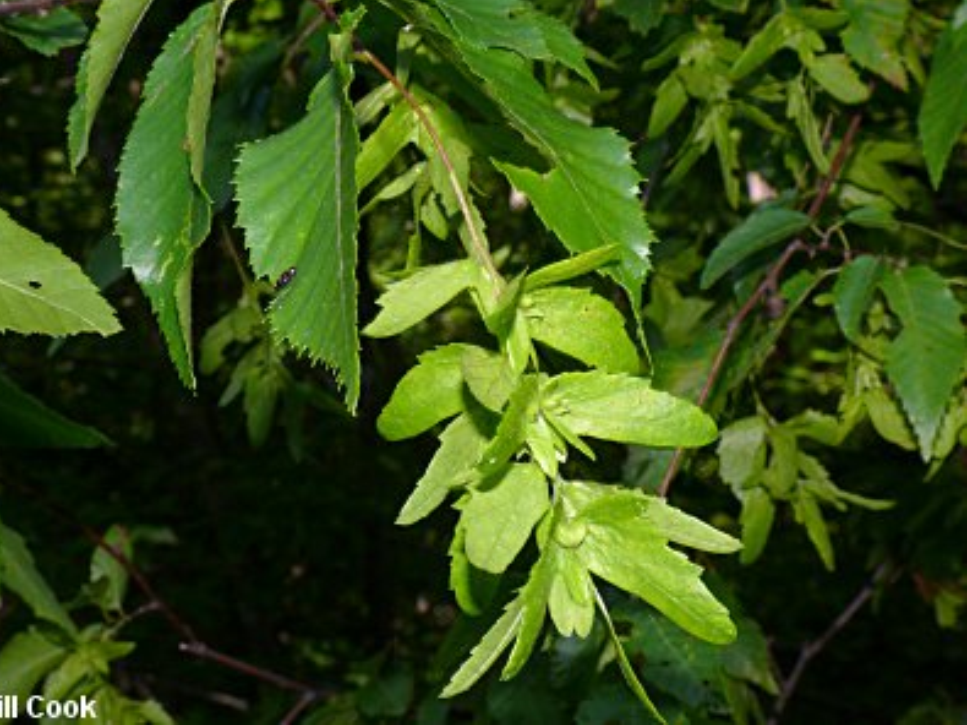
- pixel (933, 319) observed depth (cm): 54.2
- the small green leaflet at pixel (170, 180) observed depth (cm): 39.2
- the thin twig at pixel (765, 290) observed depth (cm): 59.1
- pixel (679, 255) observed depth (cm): 69.4
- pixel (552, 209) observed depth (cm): 39.8
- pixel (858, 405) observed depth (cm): 57.2
